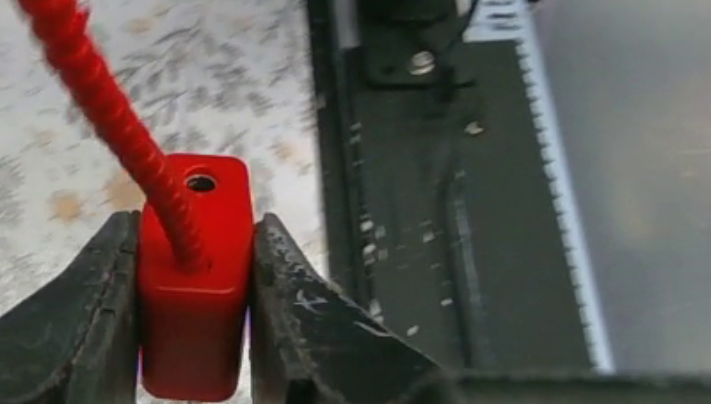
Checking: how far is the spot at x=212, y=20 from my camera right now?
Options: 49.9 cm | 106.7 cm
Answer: 49.9 cm
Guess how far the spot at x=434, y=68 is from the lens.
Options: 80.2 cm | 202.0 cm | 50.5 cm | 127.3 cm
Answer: 50.5 cm
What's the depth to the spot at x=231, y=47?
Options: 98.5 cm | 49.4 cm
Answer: 49.4 cm
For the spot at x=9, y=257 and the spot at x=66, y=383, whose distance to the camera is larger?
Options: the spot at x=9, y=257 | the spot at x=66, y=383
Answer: the spot at x=9, y=257
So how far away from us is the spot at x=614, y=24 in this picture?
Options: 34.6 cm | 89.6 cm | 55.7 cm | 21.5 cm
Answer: 55.7 cm
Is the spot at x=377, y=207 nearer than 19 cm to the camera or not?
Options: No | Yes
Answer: No
